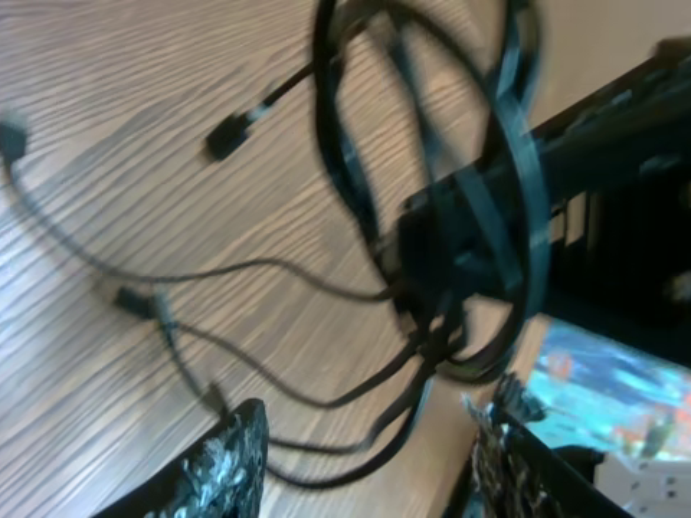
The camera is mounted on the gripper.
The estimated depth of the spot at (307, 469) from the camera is 15.7 in.
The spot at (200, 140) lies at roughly 15.4 in from the camera.
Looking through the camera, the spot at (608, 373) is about 42.0 in away.
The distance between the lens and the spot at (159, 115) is 14.6 in.
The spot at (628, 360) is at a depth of 40.1 in.
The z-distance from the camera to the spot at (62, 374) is 11.7 in.
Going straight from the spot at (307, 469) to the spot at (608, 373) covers 37.1 in.
